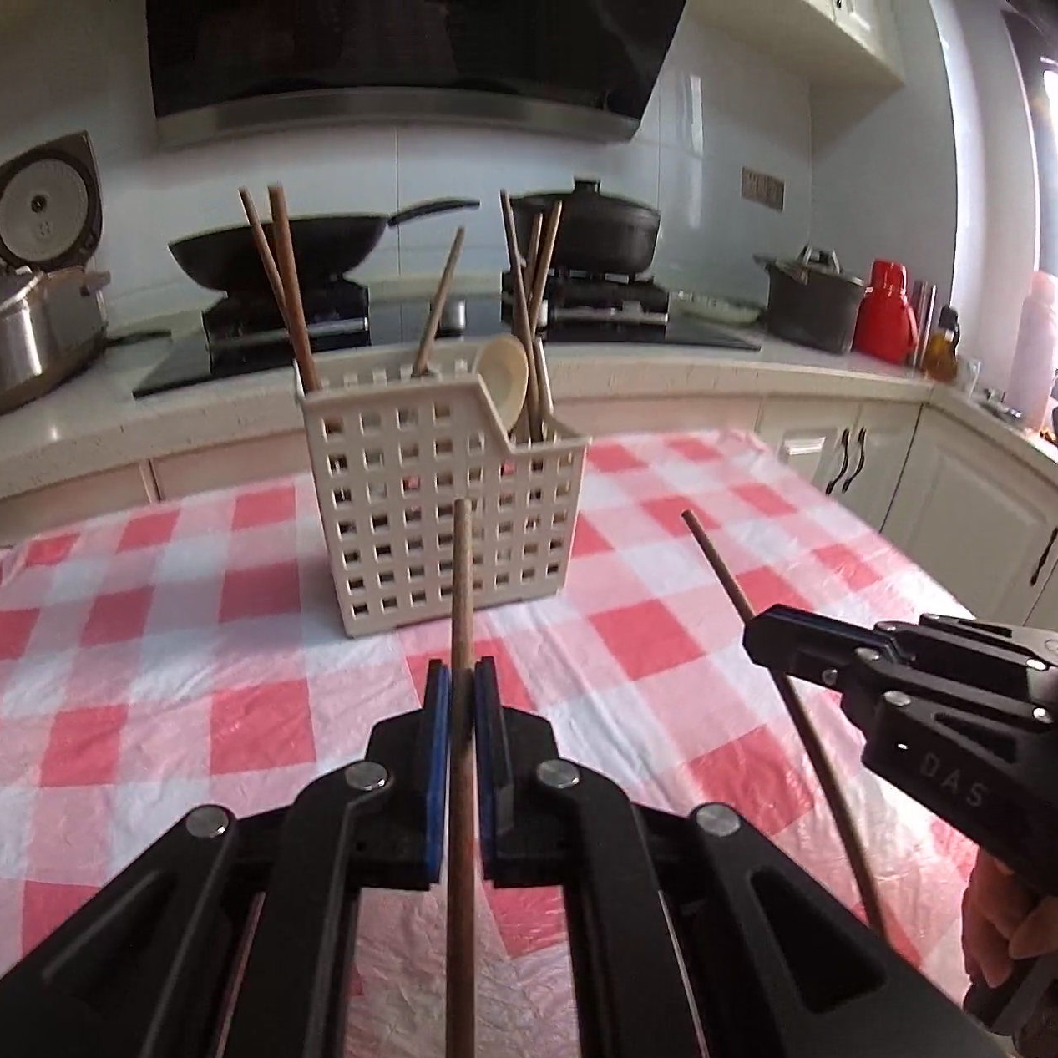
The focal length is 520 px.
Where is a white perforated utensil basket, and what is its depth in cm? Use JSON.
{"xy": [397, 446], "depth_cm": 23.5}
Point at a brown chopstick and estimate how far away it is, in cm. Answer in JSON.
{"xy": [290, 303], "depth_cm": 17.2}
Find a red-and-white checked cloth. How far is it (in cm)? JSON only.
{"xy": [160, 661], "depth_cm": 27.3}
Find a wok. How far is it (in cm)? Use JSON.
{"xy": [331, 246], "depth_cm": 52.9}
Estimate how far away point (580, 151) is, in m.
0.837
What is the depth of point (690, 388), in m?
0.524
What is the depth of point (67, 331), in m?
0.532
